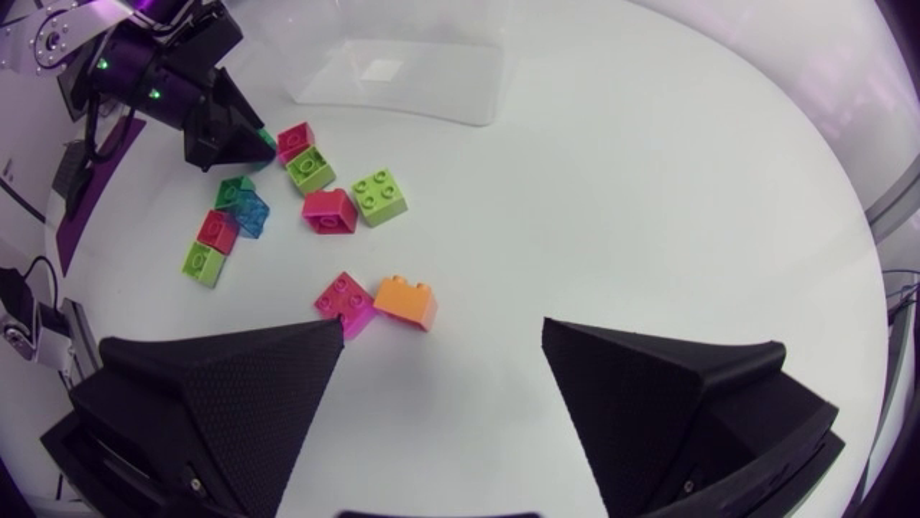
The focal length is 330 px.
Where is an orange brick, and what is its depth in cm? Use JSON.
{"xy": [406, 300], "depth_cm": 18.5}
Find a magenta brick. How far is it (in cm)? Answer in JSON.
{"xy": [342, 300], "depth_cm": 20.2}
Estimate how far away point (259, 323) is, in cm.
21.8
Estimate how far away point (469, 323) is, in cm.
20.8
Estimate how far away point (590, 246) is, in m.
0.222
